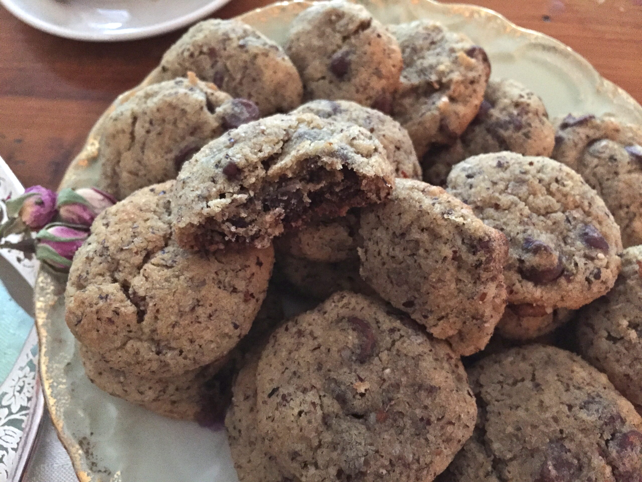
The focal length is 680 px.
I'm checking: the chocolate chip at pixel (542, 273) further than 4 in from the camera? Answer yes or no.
Yes
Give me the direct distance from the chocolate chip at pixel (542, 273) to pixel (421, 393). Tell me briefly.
It comes to 1.8 in.
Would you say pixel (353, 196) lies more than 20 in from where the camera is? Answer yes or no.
No
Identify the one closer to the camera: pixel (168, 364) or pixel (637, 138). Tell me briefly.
Pixel (168, 364), I think.
